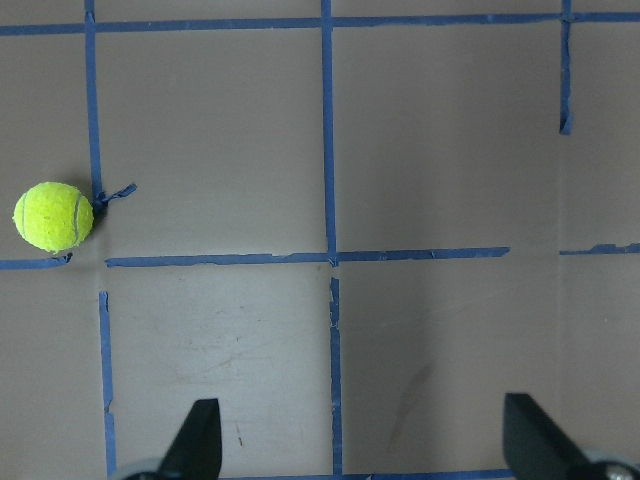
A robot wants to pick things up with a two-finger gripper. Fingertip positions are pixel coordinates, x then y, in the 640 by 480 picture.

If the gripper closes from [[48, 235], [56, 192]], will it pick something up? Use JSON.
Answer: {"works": false, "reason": "too_narrow"}

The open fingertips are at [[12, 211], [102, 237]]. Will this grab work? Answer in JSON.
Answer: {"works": true}

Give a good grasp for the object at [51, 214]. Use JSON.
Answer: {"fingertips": [[56, 172], [61, 261]]}

